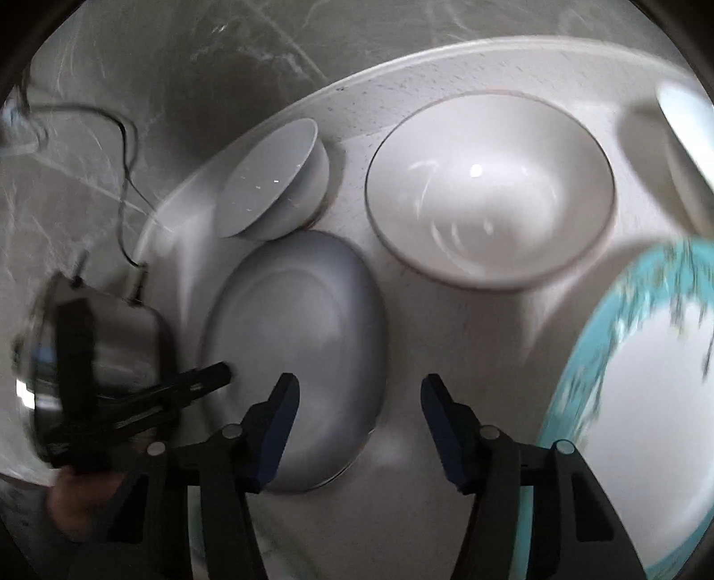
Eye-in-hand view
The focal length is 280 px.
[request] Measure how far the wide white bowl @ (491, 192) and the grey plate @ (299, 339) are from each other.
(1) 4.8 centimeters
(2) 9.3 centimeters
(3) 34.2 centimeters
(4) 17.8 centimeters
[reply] (4) 17.8 centimeters
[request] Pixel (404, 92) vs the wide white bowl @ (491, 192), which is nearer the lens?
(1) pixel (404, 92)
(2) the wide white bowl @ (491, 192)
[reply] (2) the wide white bowl @ (491, 192)
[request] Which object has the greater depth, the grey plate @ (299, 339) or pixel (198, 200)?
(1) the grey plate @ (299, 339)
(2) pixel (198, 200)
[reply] (2) pixel (198, 200)
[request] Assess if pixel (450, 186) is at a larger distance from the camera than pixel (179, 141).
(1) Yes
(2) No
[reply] (2) No
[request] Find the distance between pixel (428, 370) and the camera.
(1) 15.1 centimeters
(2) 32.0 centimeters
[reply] (1) 15.1 centimeters
